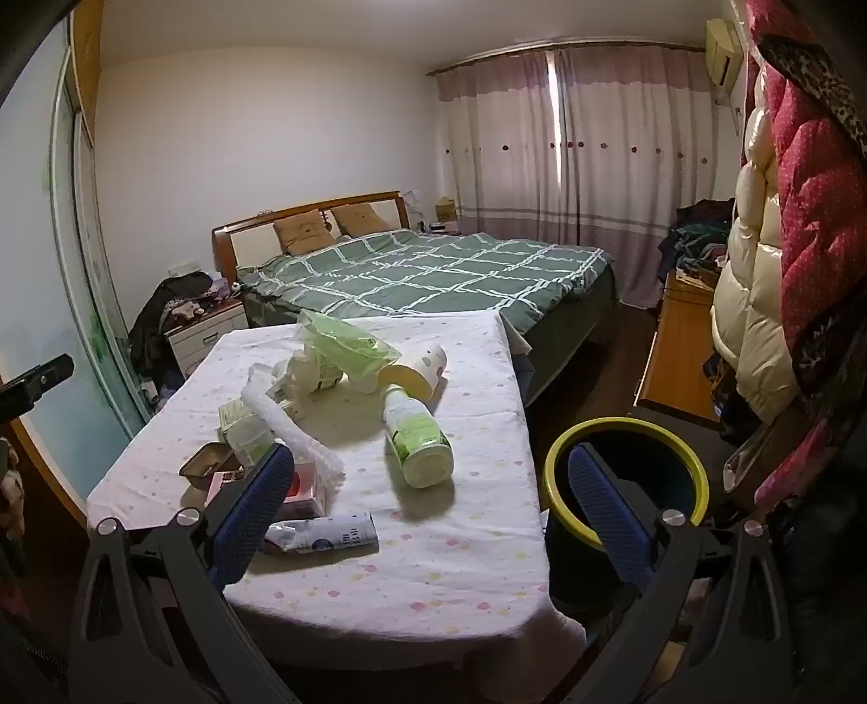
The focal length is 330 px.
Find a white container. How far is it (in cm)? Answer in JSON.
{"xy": [422, 450], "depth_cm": 29.5}
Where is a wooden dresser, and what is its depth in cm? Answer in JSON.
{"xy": [675, 387], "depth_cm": 68.1}
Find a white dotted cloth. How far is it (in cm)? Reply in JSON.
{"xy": [453, 582], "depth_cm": 22.3}
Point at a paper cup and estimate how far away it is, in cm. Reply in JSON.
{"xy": [420, 367], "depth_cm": 42.9}
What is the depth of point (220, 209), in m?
2.004
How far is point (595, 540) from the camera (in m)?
0.275
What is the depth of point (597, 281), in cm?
175.0
